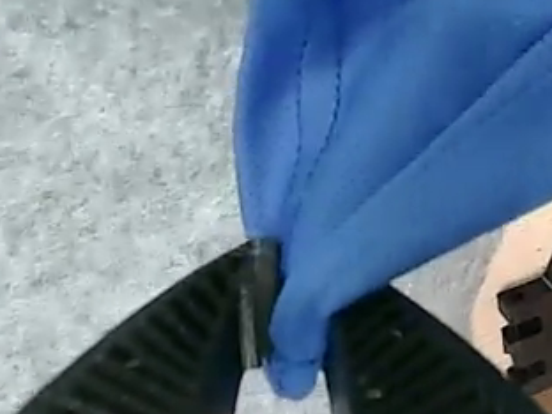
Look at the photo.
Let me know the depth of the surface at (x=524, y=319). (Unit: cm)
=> Somewhere near 23.0 centimeters.
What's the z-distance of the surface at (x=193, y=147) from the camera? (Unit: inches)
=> It's about 7.0 inches away.
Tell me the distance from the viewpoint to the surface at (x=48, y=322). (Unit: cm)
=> Depth: 19.6 centimeters.
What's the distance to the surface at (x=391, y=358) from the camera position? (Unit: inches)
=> It's roughly 4.1 inches from the lens.
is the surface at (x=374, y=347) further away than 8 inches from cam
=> No
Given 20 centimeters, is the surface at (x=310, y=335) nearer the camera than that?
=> Yes
